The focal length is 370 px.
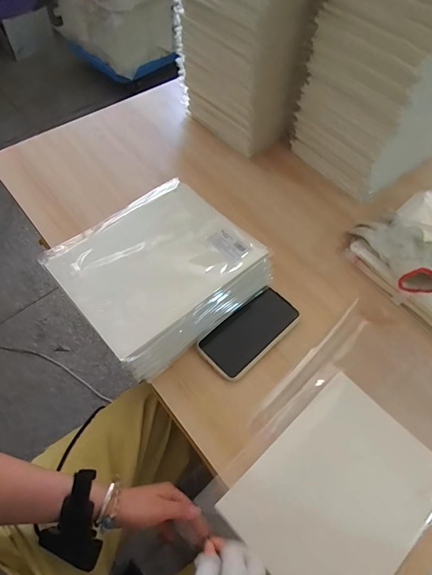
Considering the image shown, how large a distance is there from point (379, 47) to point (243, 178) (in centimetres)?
35.7

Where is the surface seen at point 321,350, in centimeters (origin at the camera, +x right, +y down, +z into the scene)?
(16.0, 9.8, 58.8)

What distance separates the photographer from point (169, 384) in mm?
539

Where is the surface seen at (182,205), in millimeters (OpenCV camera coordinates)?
(-57, -131, 593)

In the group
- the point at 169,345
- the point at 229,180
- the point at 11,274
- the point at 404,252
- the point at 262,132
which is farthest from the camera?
the point at 11,274

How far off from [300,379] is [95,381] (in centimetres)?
95.5

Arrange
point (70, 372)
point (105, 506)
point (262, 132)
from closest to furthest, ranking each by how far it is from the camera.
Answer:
point (105, 506), point (262, 132), point (70, 372)

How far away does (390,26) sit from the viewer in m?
0.573

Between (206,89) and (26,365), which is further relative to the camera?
(26,365)

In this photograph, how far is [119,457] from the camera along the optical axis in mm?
545

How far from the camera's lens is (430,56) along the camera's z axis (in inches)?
21.37

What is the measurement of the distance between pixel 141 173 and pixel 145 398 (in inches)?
26.75

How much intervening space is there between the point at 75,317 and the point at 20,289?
29.0 cm

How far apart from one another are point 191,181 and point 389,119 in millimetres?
443

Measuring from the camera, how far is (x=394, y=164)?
0.761 m

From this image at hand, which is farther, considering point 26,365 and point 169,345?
point 26,365

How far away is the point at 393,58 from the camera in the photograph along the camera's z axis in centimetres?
59.2

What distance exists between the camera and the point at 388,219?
670mm

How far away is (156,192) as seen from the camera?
612 mm

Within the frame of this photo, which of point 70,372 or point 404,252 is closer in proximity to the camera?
point 404,252

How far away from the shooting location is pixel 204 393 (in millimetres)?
536

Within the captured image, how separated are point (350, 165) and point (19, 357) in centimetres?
127.5

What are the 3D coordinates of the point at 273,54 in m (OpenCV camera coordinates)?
(0.098, -0.412, 0.681)
